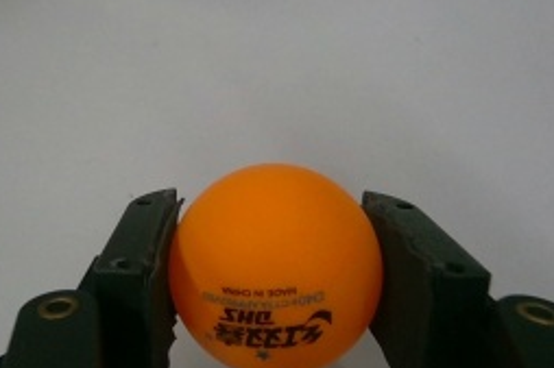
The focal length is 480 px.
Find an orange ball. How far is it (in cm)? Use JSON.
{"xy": [275, 264], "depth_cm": 6.2}
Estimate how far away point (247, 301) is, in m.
0.061
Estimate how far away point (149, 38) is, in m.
0.198
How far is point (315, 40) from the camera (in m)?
0.189
